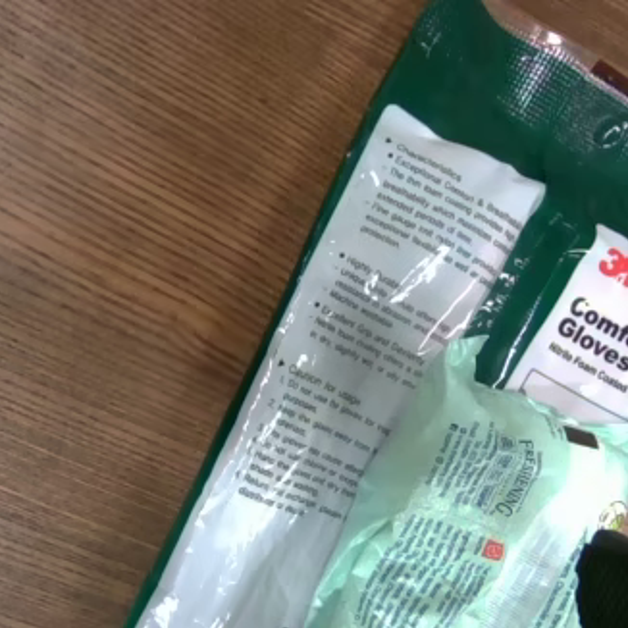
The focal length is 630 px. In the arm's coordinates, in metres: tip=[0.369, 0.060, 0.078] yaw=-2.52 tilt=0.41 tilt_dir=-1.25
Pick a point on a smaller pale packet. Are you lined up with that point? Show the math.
Smaller pale packet: pixel (496, 482)
Where the gripper would land: (217, 444)
Error right in the picture ≈ 0.065 m
Error up in the picture ≈ -0.001 m
Picture right, in the arm's axes = (cos(yaw), sin(yaw)) = (cos(-2.52), sin(-2.52)) = (-0.813, -0.582)
Picture up, in the arm's axes = (-sin(yaw), cos(yaw)) = (0.582, -0.813)
Move = error right × picture right + error up × picture up = 0.065 × (-0.813, -0.582) + (-0.001) × (0.582, -0.813) = (-0.053, -0.037) m
Goal = tip + move = (0.369, 0.060) + (-0.053, -0.037) = (0.316, 0.023) m
Distance to move = √((-0.053)² + (-0.037)²) = 0.065 m
Lined up (within 0.02 m)? 0.065 ≥ 0.02, so no
